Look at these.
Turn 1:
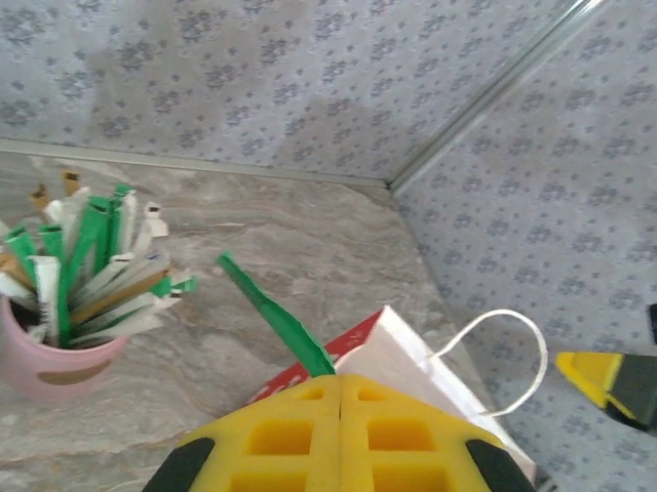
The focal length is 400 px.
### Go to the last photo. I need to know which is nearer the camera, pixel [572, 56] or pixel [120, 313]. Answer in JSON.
{"result": "pixel [120, 313]"}

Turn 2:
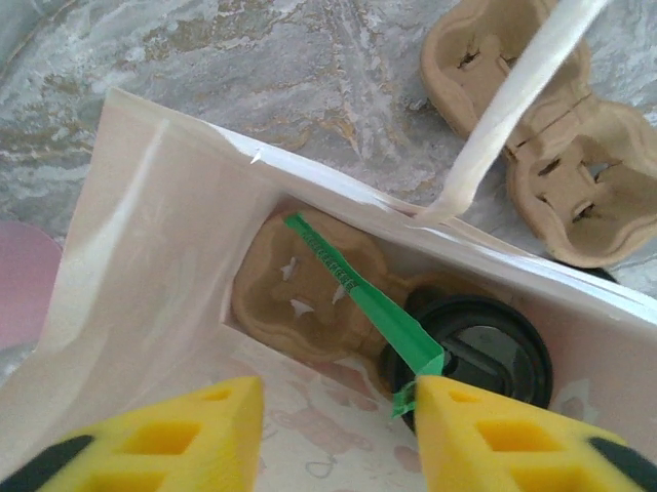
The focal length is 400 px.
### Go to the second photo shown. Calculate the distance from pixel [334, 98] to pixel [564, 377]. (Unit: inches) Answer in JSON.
{"result_in": 10.4}

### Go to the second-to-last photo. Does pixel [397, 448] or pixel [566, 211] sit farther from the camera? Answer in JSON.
{"result": "pixel [566, 211]"}

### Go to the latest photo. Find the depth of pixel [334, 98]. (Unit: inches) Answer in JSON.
{"result_in": 13.4}

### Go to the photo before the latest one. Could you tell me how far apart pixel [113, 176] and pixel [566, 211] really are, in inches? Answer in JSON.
{"result_in": 31.1}

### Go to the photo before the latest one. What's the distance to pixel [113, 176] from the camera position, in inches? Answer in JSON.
{"result_in": 23.3}

